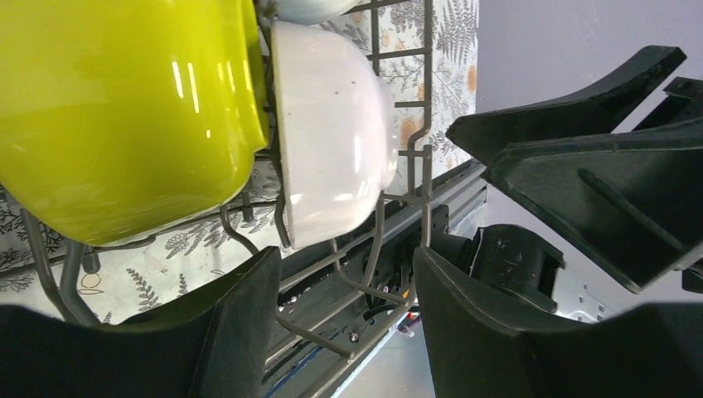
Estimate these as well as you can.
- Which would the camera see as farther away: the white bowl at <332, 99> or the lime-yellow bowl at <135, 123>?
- The white bowl, by depth.
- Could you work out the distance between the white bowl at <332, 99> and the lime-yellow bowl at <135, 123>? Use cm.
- They're about 7.4 centimetres apart.
